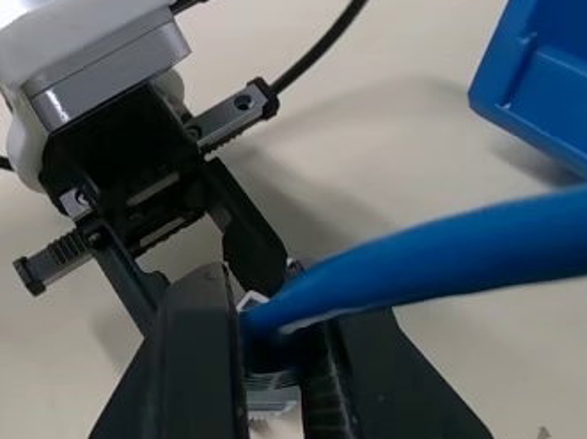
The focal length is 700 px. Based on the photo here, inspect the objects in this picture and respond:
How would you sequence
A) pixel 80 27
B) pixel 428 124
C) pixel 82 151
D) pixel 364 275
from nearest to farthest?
1. pixel 364 275
2. pixel 80 27
3. pixel 82 151
4. pixel 428 124

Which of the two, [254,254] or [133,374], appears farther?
[254,254]

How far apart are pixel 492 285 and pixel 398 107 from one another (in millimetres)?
244

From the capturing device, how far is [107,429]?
0.214ft

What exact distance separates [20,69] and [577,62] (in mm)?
153

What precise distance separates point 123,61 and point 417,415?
0.127 metres

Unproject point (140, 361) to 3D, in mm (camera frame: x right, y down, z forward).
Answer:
(-16, 15, 71)

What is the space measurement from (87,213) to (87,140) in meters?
0.022

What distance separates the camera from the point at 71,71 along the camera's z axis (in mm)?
163

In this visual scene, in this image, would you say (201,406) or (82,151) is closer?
(201,406)

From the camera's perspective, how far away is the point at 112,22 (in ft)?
0.532

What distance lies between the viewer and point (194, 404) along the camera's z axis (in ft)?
0.212

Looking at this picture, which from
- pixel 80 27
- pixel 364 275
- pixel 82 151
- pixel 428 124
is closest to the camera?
pixel 364 275

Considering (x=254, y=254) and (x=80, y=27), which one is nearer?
(x=80, y=27)

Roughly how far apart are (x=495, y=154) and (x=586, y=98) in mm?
55

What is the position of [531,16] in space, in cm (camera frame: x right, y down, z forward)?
(6.9, -6.0, 21.8)

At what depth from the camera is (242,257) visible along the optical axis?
8.62 inches

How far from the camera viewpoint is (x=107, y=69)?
0.547 feet

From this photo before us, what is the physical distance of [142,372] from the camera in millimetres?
69

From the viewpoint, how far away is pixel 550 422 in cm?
18.9

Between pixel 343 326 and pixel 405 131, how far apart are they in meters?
0.214

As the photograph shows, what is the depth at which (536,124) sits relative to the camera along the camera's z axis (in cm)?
22.0

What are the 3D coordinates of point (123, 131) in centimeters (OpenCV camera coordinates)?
(-5.2, -2.7, 20.9)
